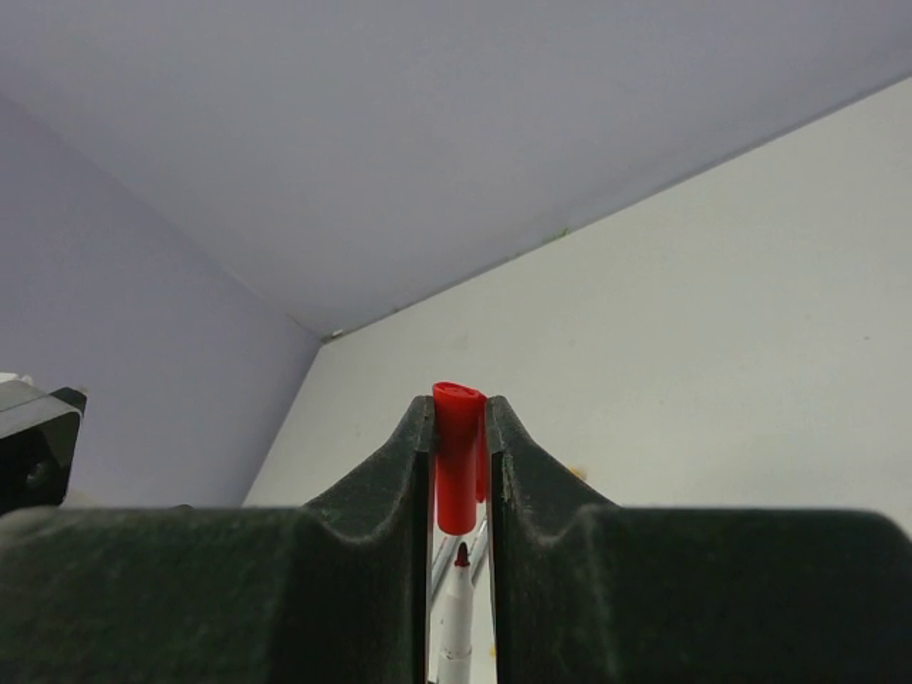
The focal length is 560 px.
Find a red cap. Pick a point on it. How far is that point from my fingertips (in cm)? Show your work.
Where the fingertips would meet: pixel (461, 409), depth ≈ 15.0 cm
Red cap: pixel (458, 405), depth ≈ 14.4 cm
Forward = object depth − fingertip depth = 14.4 − 15.0 = -0.6 cm
Right of the fingertips ≈ -0.1 cm
Down from the fingertips ≈ -0.1 cm
Straight-line distance = √(forward² + right² + down²) = √((-0.6)² + (-0.1)² + (-0.1)²) = 0.6 cm
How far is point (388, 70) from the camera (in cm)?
58.5
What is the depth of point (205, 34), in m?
0.599
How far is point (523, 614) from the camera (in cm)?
6.1
